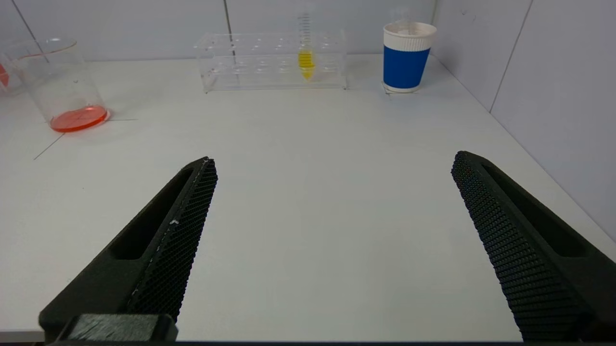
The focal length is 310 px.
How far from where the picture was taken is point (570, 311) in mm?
66

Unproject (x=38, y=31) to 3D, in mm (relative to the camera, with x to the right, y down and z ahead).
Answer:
(-545, -292, 623)

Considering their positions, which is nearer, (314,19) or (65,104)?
(65,104)

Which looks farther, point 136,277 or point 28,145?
point 28,145

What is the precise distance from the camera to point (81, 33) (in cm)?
62.5

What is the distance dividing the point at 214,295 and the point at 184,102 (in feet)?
1.165

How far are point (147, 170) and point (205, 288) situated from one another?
0.182m

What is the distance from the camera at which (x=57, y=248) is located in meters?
0.271

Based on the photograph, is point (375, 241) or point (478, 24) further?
point (478, 24)

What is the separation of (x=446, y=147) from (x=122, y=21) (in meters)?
0.644

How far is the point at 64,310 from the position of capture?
0.209 feet

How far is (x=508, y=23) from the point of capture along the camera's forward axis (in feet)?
1.295

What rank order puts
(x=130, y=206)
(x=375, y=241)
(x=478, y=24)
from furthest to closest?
(x=478, y=24)
(x=130, y=206)
(x=375, y=241)

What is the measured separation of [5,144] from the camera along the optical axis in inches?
16.00

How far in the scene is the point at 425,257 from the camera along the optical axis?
255 millimetres

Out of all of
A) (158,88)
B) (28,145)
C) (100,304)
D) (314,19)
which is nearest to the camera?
(100,304)

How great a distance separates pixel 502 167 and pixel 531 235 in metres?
0.311

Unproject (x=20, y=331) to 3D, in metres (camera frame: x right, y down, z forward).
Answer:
(-0.198, 0.106, 0.214)

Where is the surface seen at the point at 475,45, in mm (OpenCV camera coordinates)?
(253, -201, 477)

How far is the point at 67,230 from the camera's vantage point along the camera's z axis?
0.940ft

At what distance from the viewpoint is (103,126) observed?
17.32 inches

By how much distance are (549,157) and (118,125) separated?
1.778ft

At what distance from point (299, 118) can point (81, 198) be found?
0.273m
